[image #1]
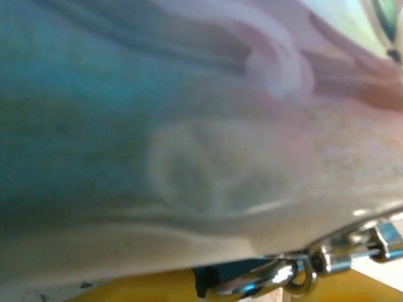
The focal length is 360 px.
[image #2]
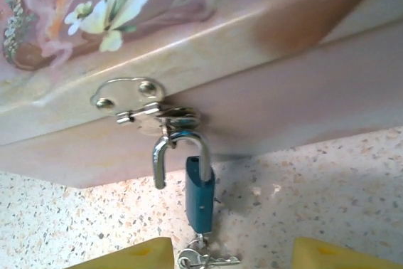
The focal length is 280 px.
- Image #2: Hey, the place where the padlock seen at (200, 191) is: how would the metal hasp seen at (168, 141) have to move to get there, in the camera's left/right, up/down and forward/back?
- right: 9 millimetres; down: 20 millimetres; forward: 17 millimetres
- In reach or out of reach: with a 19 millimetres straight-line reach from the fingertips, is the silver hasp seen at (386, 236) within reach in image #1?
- nope
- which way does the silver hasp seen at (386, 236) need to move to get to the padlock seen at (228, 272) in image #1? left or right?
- left
